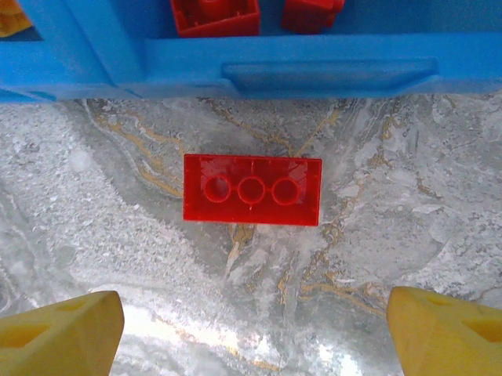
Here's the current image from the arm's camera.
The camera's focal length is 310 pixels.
Query: Based on this wrist cam shot, is the blue bin at (100,48) left of where the TCP is now? Yes or no?
Result: yes
Query: right shift needed to reach the askew outer red brick at (227,188)? Yes or no?
Result: no
Query: Looking down the gripper's axis, how far ahead of the tips is the askew outer red brick at (227,188) (centimetres)? No need to be exact. Number only.
Result: 6
Query: Determine the vertical component, in the gripper camera image, of the askew outer red brick at (227,188)'s offset from the gripper's pointing line. [centimetres] No need to be exact.
Result: up by 1
Query: How much approach distance remains between the fingertips and the blue bin at (100,48) (centimetres)? No need to be exact. Number only.
Result: 3
